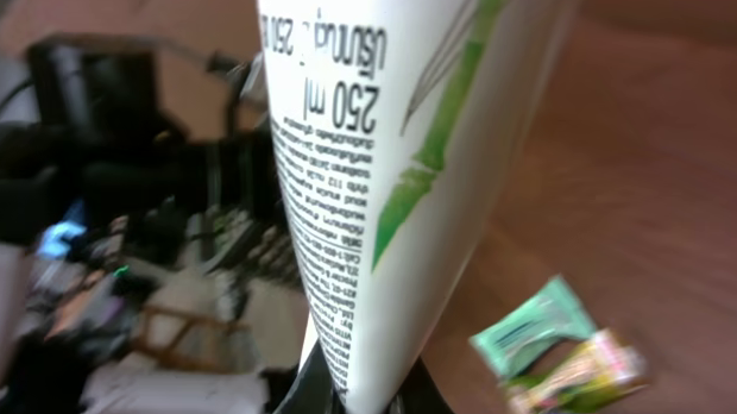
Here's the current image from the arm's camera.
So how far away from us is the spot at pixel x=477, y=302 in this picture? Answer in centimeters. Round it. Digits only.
55
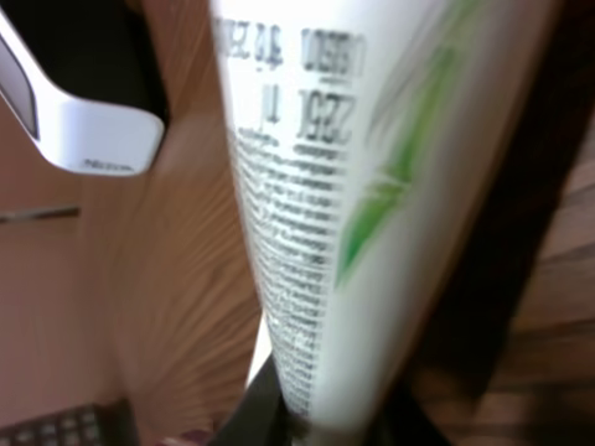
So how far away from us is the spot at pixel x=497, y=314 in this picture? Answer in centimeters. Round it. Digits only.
8
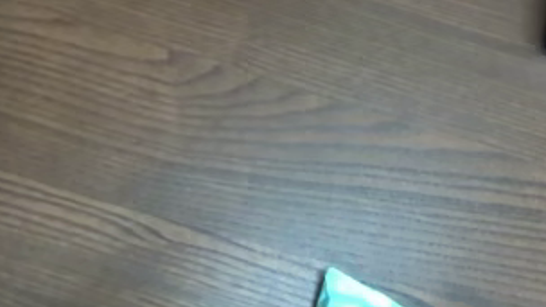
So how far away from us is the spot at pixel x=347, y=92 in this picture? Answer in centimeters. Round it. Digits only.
44
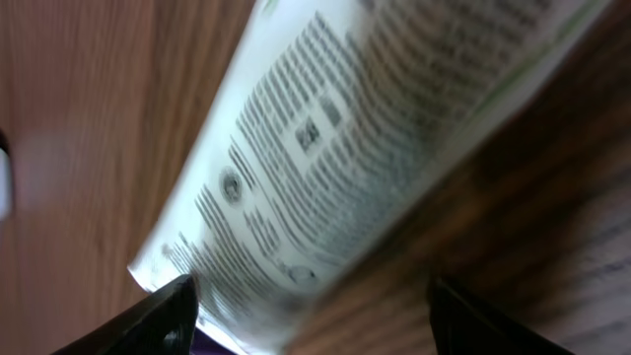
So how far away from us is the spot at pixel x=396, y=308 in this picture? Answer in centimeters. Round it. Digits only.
11
